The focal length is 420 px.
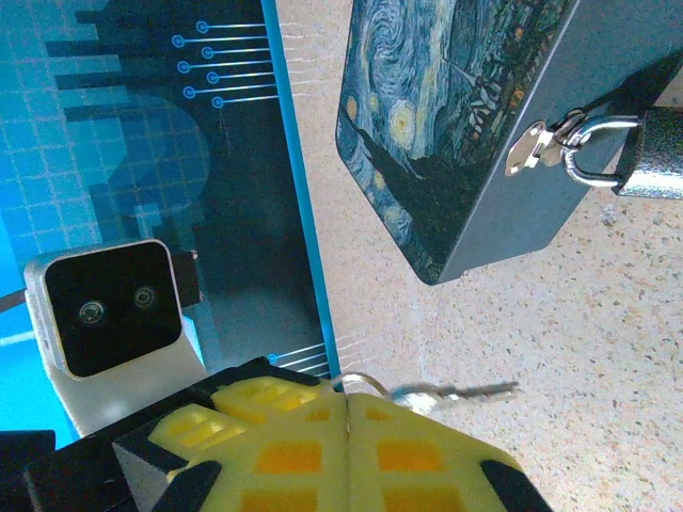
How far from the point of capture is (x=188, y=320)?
0.671 m

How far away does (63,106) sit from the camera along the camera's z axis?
0.580 metres

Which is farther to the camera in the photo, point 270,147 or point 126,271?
point 270,147

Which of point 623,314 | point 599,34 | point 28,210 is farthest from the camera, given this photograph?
point 28,210

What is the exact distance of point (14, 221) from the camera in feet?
1.882

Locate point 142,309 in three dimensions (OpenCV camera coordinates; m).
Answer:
(-0.074, 0.018, 0.153)

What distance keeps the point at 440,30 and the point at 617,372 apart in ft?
0.588

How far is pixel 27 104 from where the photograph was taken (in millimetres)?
564

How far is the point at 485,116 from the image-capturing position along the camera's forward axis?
0.480 feet

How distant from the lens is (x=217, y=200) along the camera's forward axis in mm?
669

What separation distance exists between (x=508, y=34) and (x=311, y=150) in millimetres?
448

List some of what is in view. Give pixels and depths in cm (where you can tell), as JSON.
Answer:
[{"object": "swirl-patterned box", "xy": [459, 117], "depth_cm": 15.9}, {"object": "dark grey padlock", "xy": [651, 160], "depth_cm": 14.4}, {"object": "blue-edged enclosure wall", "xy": [310, 245]}, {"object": "key", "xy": [470, 395]}]

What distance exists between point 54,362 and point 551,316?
0.770 ft

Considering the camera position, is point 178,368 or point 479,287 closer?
point 178,368

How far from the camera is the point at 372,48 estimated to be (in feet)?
0.671

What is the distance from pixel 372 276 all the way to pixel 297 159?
0.315 m

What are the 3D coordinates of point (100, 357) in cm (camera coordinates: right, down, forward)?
(-8.3, 3.3, 14.2)

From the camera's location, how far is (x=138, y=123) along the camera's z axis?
616 mm
